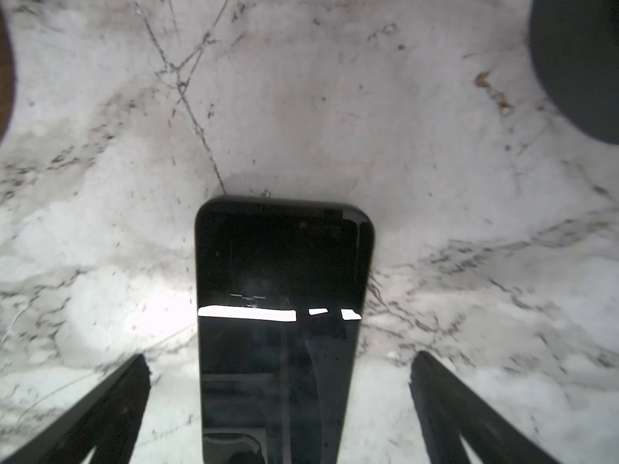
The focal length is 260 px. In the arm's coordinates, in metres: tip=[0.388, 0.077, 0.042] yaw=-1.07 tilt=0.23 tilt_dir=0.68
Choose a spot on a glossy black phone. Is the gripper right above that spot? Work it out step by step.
Glossy black phone: pixel (282, 273)
Spot straight below the gripper: (274, 332)
Offset right in the picture ≈ 0.003 m
Offset up in the picture ≈ 0.027 m
Picture right, in the arm's axes = (cos(yaw), sin(yaw)) = (cos(-1.07), sin(-1.07)) = (0.480, -0.877)
Picture up, in the arm's axes = (-sin(yaw), cos(yaw)) = (0.877, 0.480)
Move = offset right × picture right + offset up × picture up = 0.003 × (0.480, -0.877) + 0.027 × (0.877, 0.480) = (0.025, 0.010) m
Goal = tip + move = (0.388, 0.077) + (0.025, 0.010) = (0.413, 0.087) m
Distance to move = √(0.025² + 0.010²) = 0.027 m
Lined up (within 0.02 m)? 0.027 ≥ 0.02, so no
